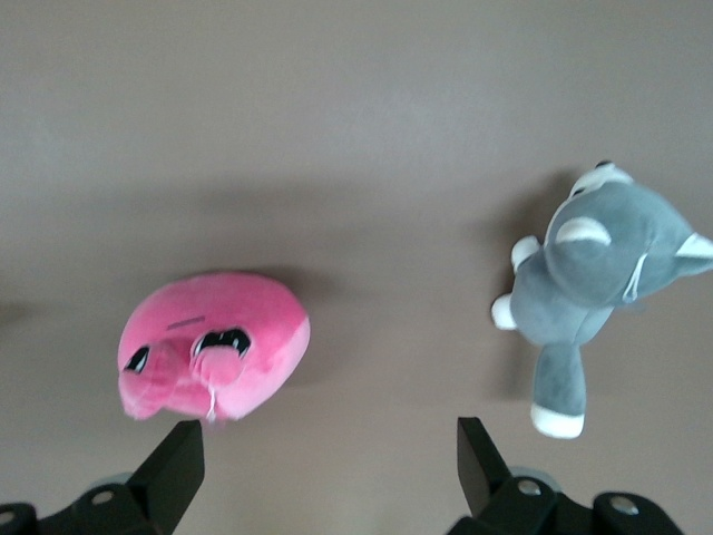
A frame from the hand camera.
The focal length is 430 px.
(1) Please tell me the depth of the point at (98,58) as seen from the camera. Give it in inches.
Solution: 17.3 in or so.
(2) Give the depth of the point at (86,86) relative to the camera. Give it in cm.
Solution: It's 44.7 cm away.
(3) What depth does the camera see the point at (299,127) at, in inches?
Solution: Its depth is about 18.2 in.
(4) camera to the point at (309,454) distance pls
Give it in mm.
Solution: 569 mm or so.
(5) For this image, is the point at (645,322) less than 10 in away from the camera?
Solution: Nope
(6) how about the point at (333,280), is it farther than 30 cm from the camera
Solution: Yep
